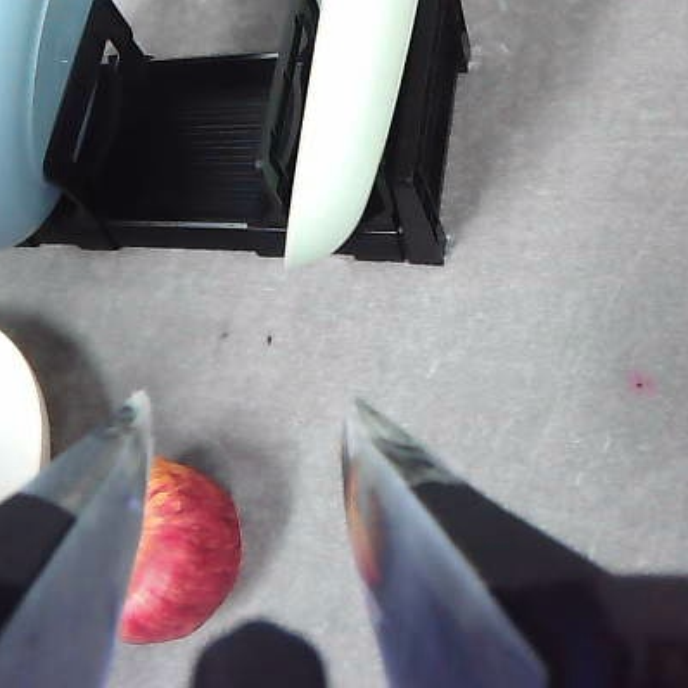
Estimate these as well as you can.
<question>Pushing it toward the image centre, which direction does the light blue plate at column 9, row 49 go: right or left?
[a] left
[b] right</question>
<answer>[b]</answer>
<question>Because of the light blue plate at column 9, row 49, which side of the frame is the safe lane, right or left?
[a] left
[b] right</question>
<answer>[b]</answer>
